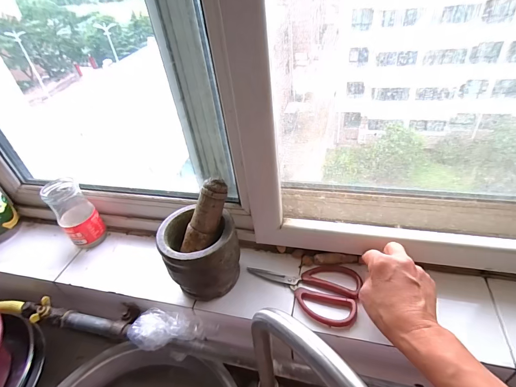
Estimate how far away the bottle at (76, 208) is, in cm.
53.3
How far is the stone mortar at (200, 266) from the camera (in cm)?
44.7
